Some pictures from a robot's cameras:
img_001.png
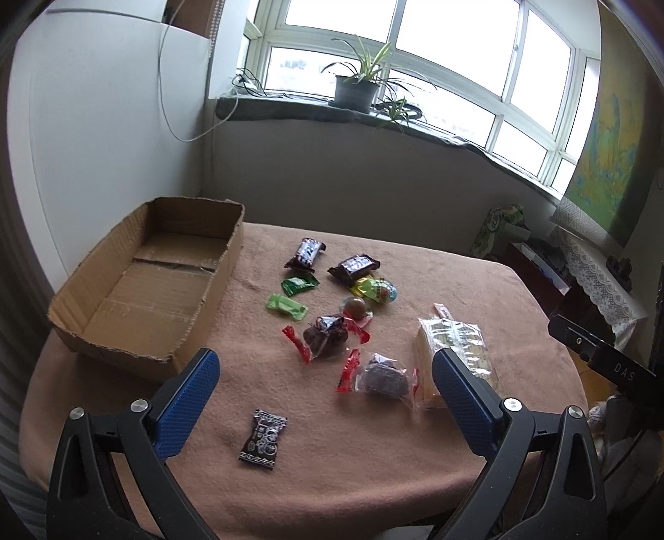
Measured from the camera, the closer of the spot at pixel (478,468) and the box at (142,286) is the spot at pixel (478,468).
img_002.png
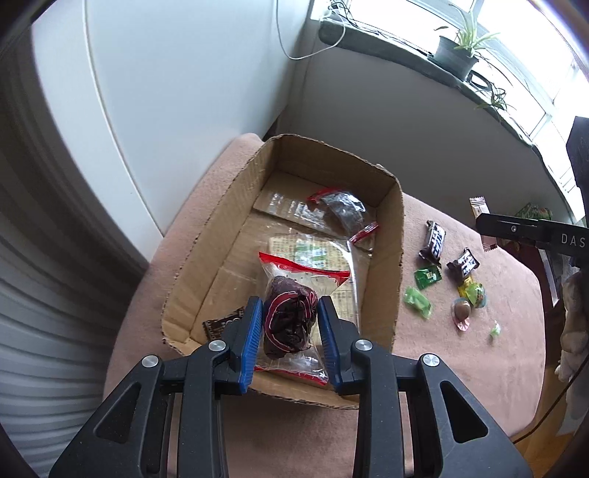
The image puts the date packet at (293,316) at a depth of 4.4 inches.
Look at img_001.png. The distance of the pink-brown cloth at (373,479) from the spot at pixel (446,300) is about 11.2 inches.
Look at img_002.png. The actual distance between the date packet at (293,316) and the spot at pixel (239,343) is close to 1.5 inches.
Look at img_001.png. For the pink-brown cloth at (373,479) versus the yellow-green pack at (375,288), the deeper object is the yellow-green pack.
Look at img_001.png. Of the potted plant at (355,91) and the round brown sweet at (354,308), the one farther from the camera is the potted plant.
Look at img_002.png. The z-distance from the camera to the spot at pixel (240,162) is 12.0 inches.
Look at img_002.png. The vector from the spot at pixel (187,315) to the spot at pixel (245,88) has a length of 13.7 inches.
